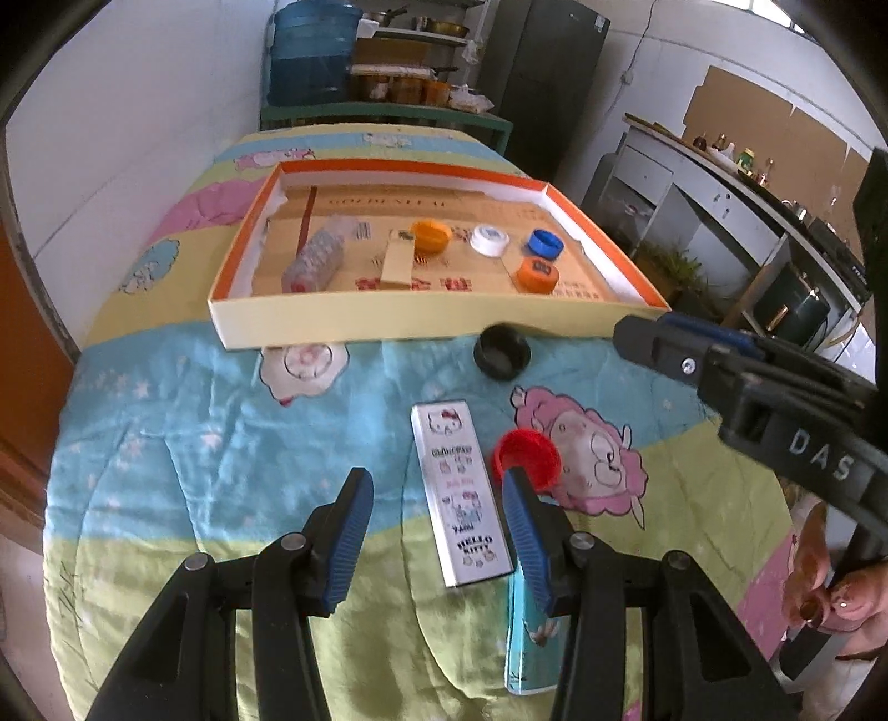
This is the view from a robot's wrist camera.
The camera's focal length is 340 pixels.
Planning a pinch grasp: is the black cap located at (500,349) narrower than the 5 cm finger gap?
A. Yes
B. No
A. Yes
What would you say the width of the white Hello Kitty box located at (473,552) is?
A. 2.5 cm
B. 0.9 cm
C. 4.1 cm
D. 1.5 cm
A. 2.5 cm
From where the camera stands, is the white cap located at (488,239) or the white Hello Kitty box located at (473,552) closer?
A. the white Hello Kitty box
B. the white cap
A. the white Hello Kitty box
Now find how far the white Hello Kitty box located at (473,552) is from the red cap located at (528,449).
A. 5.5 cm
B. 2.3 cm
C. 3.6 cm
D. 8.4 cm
A. 5.5 cm
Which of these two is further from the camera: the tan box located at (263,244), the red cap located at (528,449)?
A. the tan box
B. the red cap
A. the tan box
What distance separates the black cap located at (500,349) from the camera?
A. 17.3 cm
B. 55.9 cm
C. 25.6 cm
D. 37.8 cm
A. 17.3 cm
